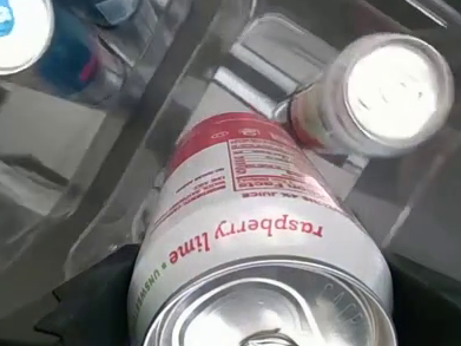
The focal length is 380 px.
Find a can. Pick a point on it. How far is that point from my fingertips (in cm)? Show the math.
Where the fingertips would meet: at (258, 259), depth ≈ 10.9 cm
Can: at (261, 286), depth ≈ 8.4 cm
Forward = object depth - fingertip depth = 8.4 - 10.9 = -2.5 cm
Right of the fingertips ≈ -0.2 cm
Down from the fingertips ≈ 0.2 cm
Distance = √(forward² + right² + down²) = √((-2.5)² + (-0.2)² + 0.2²) = 2.5 cm
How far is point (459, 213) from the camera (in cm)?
33.5
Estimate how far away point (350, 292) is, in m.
0.084
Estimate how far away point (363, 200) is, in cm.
33.3
